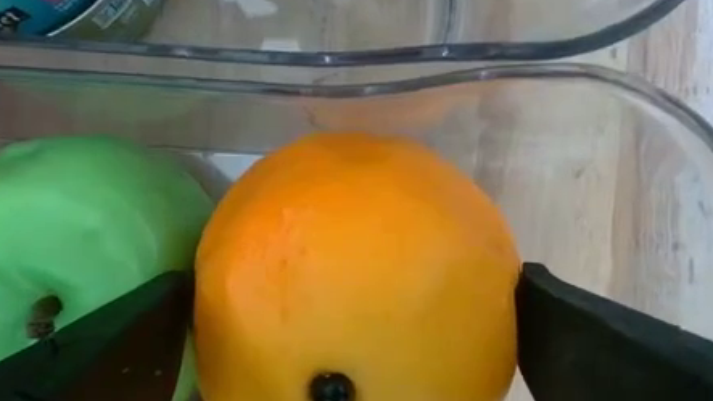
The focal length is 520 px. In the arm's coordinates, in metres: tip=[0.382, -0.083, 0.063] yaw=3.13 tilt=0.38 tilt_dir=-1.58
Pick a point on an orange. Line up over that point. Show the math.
Orange: pixel (358, 300)
Where the gripper would land: (343, 284)
Gap right in the image ≈ 0.000 m
Gap up in the image ≈ 0.001 m
Image right, in the arm's axes = (cos(yaw), sin(yaw)) = (cos(3.13), sin(3.13)) = (-1.000, 0.012)
Image up, in the arm's axes = (-sin(yaw), cos(yaw)) = (-0.012, -1.000)
Move = gap right × image right + gap up × image up = 0.000 × (-1.000, 0.012) + 0.001 × (-0.012, -1.000) = (0.000, -0.001) m
Goal = tip + move = (0.382, -0.083) + (0.000, -0.001) = (0.382, -0.084) m
Length of the move = √(0.000² + (-0.001)²) = 0.001 m
Lined up before the move (within 0.02 m)? 0.001 < 0.02, so yes
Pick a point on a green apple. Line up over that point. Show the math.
Green apple: pixel (41, 261)
Where the gripper would land: (343, 284)
Gap right in the image ≈ -0.061 m
Gap up in the image ≈ 0.005 m
Image right, in the arm's axes = (cos(yaw), sin(yaw)) = (cos(3.13), sin(3.13)) = (-1.000, 0.012)
Image up, in the arm's axes = (-sin(yaw), cos(yaw)) = (-0.012, -1.000)
Move = gap right × image right + gap up × image up = -0.061 × (-1.000, 0.012) + 0.005 × (-0.012, -1.000) = (0.061, -0.006) m
Goal = tip + move = (0.382, -0.083) + (0.061, -0.006) = (0.443, -0.089) m
Length of the move = √(0.061² + (-0.006)²) = 0.061 m
Lined up before the move (within 0.02 m)? 0.061 ≥ 0.02, so no
